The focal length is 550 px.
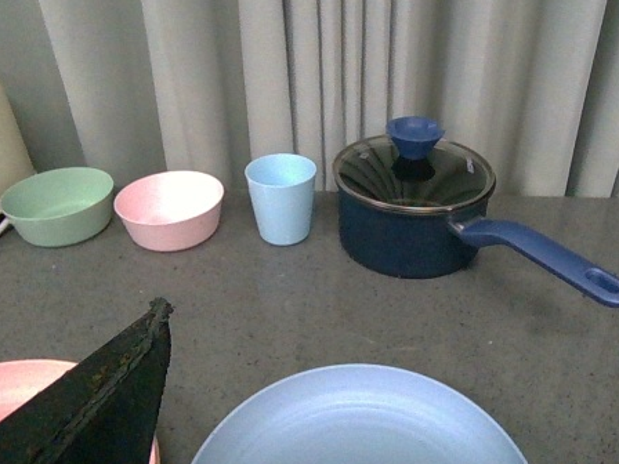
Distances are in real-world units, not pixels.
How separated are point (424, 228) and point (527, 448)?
0.208m

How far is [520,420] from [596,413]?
6.0 centimetres

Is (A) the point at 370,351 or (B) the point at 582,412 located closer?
(B) the point at 582,412

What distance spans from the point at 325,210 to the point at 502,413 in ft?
1.088

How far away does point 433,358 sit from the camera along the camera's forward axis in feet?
1.529

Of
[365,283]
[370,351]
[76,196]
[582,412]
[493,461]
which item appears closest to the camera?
[493,461]

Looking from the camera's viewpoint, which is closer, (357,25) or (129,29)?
(357,25)

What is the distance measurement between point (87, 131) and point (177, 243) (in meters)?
0.201

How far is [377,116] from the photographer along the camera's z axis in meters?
0.651

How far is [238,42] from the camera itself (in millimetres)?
620

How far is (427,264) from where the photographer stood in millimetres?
542

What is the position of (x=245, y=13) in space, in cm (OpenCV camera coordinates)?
(-6.7, -23.1, 57.3)

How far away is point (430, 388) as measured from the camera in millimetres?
412

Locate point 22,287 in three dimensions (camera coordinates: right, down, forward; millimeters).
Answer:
(-282, 55, 566)

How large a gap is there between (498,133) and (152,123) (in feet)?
1.457

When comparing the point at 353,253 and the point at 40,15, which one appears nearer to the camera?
the point at 353,253

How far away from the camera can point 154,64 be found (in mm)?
616

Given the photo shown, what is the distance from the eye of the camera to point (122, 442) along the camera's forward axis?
0.281 feet

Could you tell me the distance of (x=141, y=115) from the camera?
702 mm

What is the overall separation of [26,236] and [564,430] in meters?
0.555

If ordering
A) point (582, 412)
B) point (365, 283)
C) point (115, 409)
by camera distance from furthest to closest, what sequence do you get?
point (365, 283) → point (582, 412) → point (115, 409)

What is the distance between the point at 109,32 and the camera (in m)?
0.635

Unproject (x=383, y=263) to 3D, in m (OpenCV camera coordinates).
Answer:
(0.075, 0.031, 0.554)
